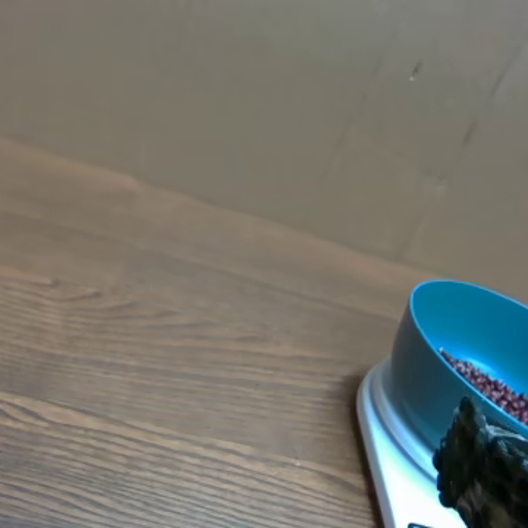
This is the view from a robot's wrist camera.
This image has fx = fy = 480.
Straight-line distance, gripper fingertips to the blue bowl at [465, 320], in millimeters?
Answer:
351
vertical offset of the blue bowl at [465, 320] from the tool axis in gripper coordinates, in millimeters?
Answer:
138 down
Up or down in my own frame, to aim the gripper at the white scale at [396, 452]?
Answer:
down
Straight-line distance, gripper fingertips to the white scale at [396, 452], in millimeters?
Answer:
260
